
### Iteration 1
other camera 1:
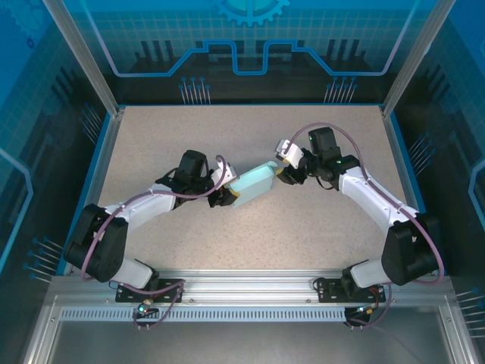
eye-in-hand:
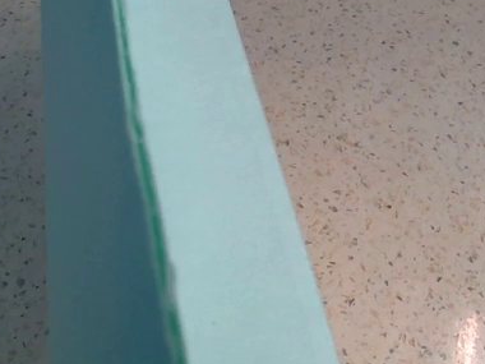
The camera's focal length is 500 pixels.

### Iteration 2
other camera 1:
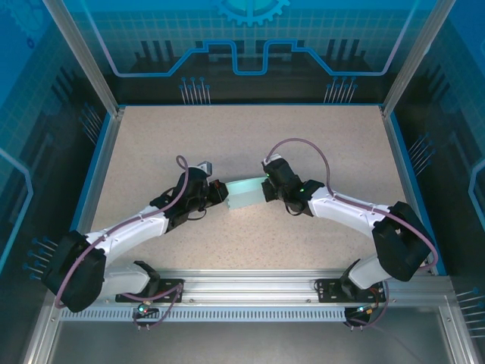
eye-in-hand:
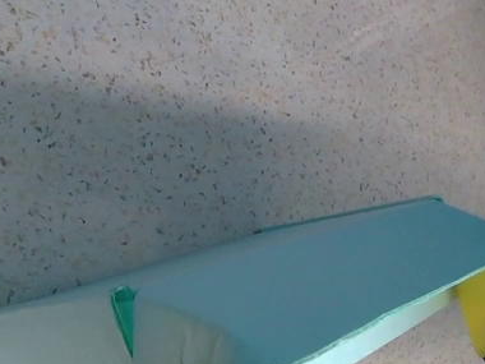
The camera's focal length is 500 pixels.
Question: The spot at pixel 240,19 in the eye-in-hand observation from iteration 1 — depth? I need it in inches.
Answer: Approx. 12.0 in.

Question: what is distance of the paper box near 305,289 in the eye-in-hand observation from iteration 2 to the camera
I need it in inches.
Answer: Approx. 4.4 in.

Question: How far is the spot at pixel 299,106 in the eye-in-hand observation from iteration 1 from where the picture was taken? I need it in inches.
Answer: Approx. 10.8 in.

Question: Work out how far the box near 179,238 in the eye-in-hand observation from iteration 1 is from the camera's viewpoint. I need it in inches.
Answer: Approx. 2.8 in.

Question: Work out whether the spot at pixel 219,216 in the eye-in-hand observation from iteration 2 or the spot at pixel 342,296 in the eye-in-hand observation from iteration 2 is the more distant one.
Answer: The spot at pixel 219,216 in the eye-in-hand observation from iteration 2.

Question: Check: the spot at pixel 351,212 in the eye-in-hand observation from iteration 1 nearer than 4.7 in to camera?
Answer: No.

